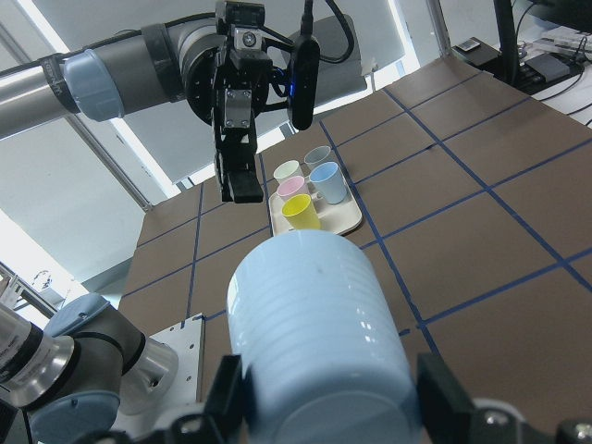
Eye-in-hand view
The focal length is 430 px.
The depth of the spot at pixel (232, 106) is three hundred forty-four millimetres.
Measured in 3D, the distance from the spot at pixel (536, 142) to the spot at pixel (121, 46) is eight hundred twenty-five millimetres.
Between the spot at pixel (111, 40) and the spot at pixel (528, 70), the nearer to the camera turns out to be the spot at pixel (111, 40).
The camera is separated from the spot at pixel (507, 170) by eight hundred eighty-five millimetres.
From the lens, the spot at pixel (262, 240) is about one thousand one hundred two millimetres away.
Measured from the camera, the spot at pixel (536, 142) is nine hundred eight millimetres away.
